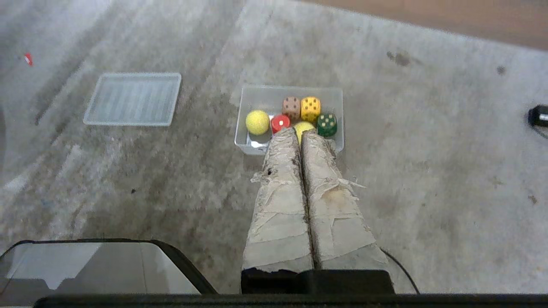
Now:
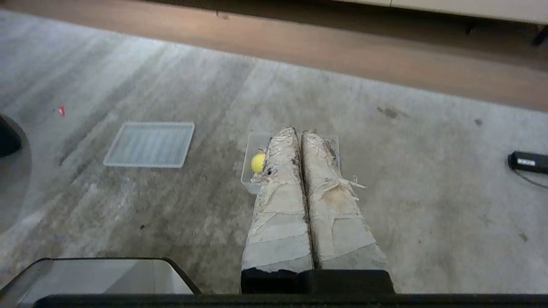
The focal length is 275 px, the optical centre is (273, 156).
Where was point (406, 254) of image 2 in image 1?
[409, 217]
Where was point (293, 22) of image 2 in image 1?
out of view
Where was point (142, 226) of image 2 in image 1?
[133, 191]
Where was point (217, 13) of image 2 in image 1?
out of view
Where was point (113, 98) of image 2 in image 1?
[86, 43]
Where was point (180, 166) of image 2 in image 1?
[168, 124]
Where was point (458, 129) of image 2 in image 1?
[477, 79]
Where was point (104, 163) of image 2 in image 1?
[85, 121]
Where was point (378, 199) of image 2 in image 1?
[383, 159]
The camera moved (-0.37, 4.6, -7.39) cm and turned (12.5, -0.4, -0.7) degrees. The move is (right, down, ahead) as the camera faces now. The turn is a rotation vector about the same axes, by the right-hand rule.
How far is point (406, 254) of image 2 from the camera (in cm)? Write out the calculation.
In image 1: (409, 217)
Lens distortion: small
Corrected for the turn = (409, 217) rotated by (-12.5, 0.4, 0.7) degrees = (421, 287)
Parallax in y = 287 − 254 = 33 px
Pixels from centre = 287 − 156 = 131 px
Depth = (focal length × move down − pixels from centre × move ahead) / parallax = (275 × 4.6 − 131 × (-7.39)) / 33 = (1265 − (-968.09)) / 33 = 2233.09 / 33 = 67.7 cm
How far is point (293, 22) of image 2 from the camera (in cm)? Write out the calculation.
In image 1: out of view, so can't triangulate
Estimated depth ≈ 134.0 cm
